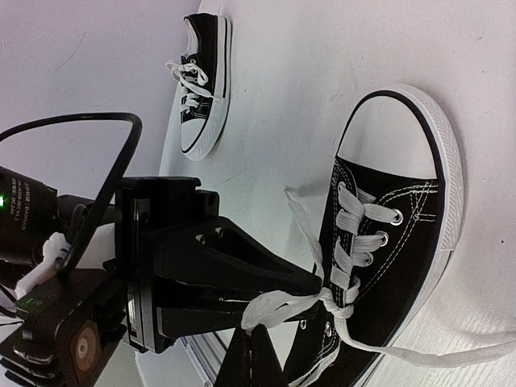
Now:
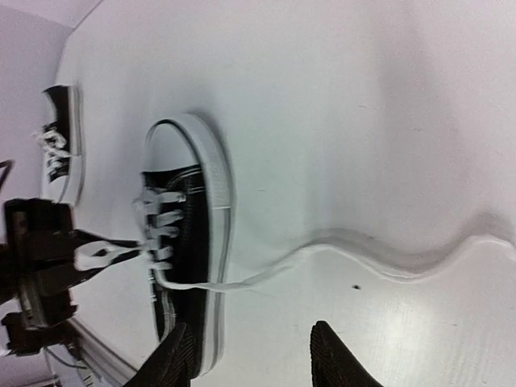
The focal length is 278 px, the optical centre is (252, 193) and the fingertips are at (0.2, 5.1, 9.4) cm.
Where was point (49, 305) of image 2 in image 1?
[161, 341]
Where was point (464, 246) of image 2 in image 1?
out of view
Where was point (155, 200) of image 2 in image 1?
[356, 211]
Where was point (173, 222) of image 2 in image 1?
[374, 251]
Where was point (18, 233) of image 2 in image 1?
[137, 229]
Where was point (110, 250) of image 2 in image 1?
[291, 303]
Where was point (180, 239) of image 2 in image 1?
[372, 272]
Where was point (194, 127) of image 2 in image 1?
[434, 118]
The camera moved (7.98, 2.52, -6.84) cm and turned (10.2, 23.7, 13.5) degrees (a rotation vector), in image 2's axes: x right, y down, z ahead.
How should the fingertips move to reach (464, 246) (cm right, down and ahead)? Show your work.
In image 1: out of view, so can't triangulate
Depth by eye ≈ 13.7 cm
Right of the camera ≈ 13.3 cm
Down from the camera ≈ 3.3 cm
Offset = (right, down, depth) − fingertips = (13.3, 3.3, 13.7) − (0.2, 5.1, 9.4) = (13.1, -1.8, 4.3) cm
Between the fingers? no
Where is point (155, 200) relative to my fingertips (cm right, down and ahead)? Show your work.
In image 1: (356, 211)
Lens distortion: too large to triangulate
Depth by eye ≈ 22.7 cm
Right of the camera ≈ -8.2 cm
Down from the camera ≈ 0.5 cm
Offset = (right, down, depth) − fingertips = (-8.2, 0.5, 22.7) − (0.2, 5.1, 9.4) = (-8.4, -4.6, 13.3) cm
Between the fingers? no
